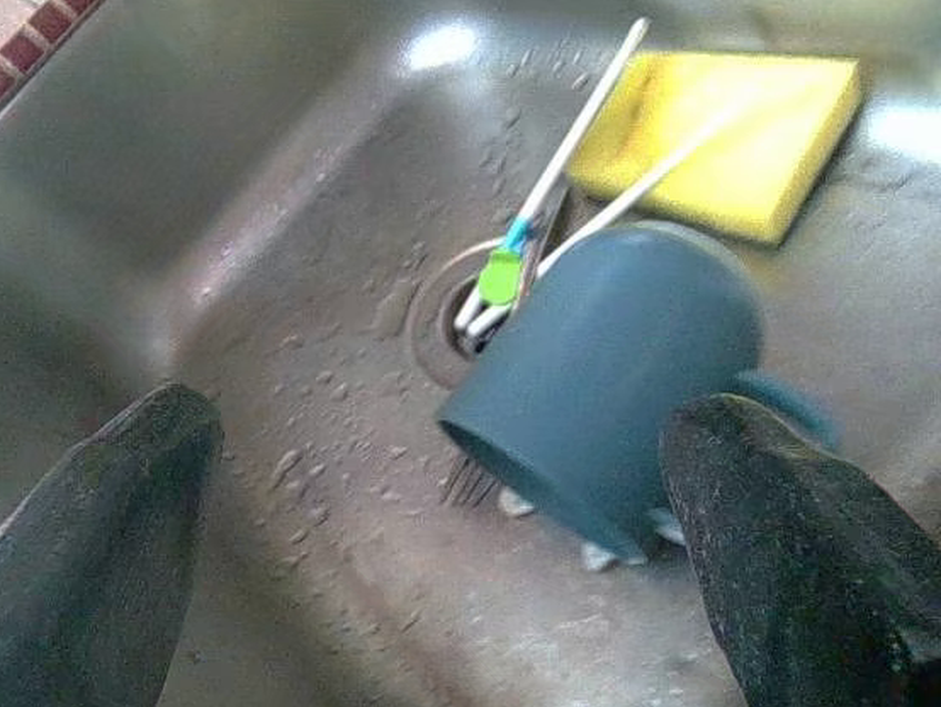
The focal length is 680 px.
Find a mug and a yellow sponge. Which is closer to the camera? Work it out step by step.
Mug: at (644, 323), depth ≈ 18.4 cm
Yellow sponge: at (743, 186), depth ≈ 24.7 cm
Compare the depths: 18.4 < 24.7
Closer: mug
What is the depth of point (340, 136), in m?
0.407
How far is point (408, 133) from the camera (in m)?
0.390
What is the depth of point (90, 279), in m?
0.369
